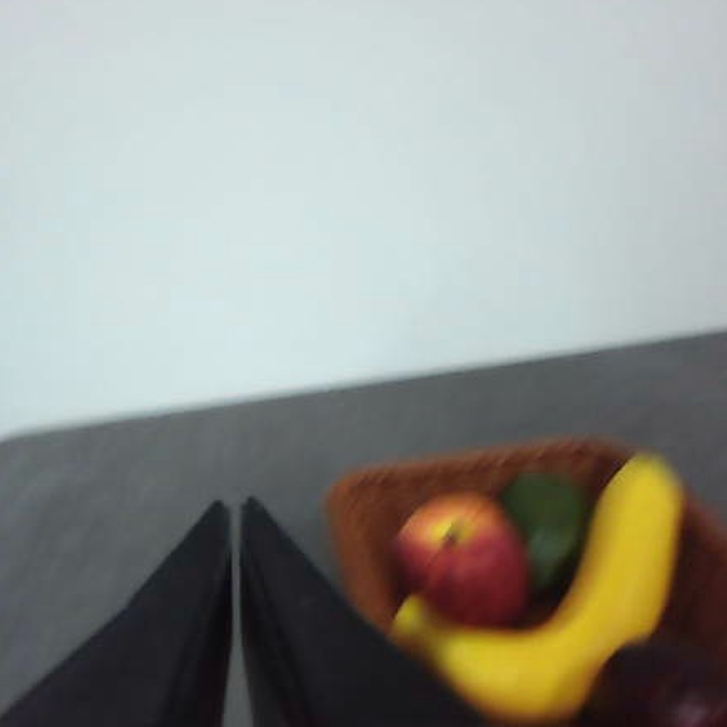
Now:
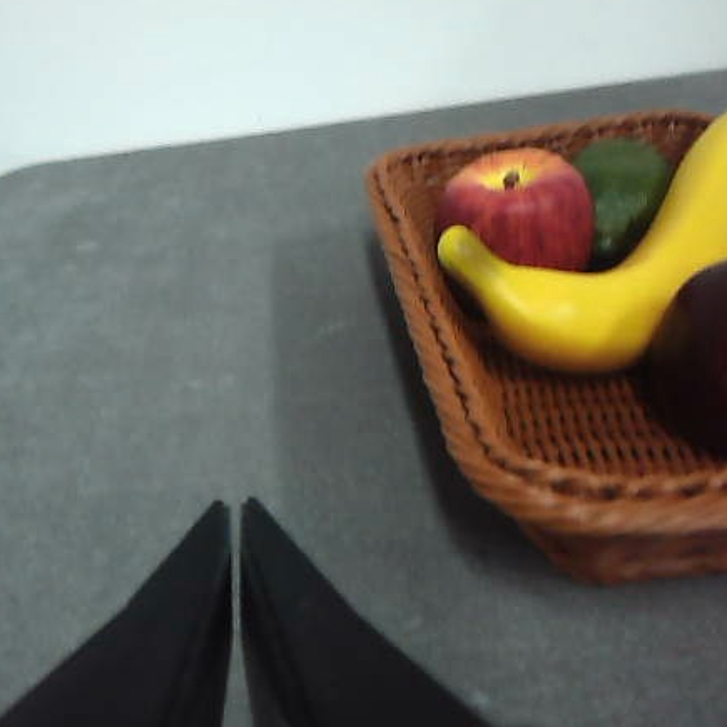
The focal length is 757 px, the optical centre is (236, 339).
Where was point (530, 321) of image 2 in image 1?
[481, 692]
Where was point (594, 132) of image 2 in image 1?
[519, 464]
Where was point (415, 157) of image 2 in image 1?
[371, 479]
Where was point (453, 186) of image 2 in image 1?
[404, 536]
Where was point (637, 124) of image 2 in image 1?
[555, 455]
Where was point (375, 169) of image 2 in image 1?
[337, 489]
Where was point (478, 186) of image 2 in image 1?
[426, 542]
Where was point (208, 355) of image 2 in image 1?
hidden
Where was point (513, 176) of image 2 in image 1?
[455, 533]
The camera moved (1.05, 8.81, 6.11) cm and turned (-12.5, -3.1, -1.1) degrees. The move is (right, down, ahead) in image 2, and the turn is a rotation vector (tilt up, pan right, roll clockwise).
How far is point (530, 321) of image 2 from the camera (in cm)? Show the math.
Same point in image 1: (481, 692)
Lens distortion: small
Without the rotation = (481, 692) rotated by (12.5, 3.1, 1.1) degrees = (502, 516)
Disparity in y = 516 - 321 = 195 px
Pixels from centre = 516 - 339 = 177 px
Depth = (focal length * move down - pixels from centre * move ahead) / disparity = (757 * 8.81 - 177 * 6.11) / 195 = (6669.17 - 1081.47) / 195 = 5587.7 / 195 = 28.7 cm
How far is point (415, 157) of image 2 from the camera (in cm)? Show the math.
Same point in image 1: (371, 479)
Lens distortion: small
Without the rotation = (371, 479) rotated by (12.5, 3.1, 1.1) degrees = (410, 316)
Disparity in y = 316 - 157 = 159 px
Pixels from centre = 316 - 339 = -23 px
Depth = (focal length * move down - pixels from centre * move ahead) / disparity = (757 * 8.81 - (-23) * 6.11) / 159 = (6669.17 - (-140.53)) / 159 = 6809.7 / 159 = 42.8 cm
